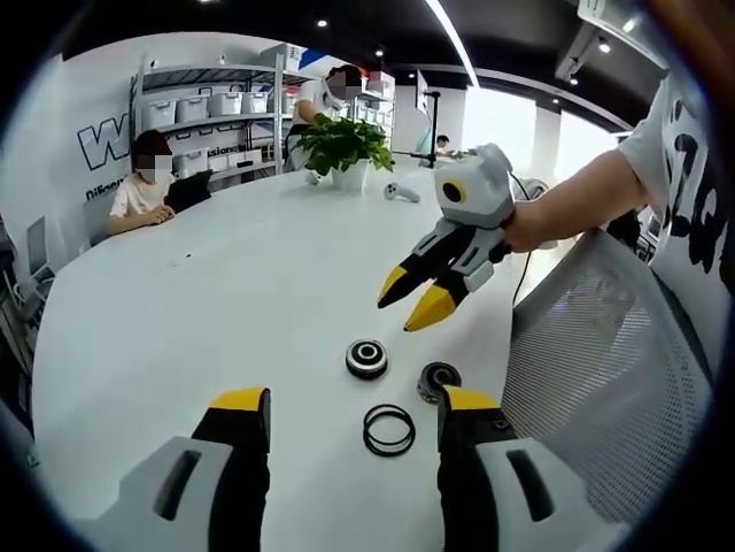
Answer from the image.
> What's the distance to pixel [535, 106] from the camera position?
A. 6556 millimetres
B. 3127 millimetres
B
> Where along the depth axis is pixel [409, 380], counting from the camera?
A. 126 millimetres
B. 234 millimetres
B
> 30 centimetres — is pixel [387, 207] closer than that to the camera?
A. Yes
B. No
B
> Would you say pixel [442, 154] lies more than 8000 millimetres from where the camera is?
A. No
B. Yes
A
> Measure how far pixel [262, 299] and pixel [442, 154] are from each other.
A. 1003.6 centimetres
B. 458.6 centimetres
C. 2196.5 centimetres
B
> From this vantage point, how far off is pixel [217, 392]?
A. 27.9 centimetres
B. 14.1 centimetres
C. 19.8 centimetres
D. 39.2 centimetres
C
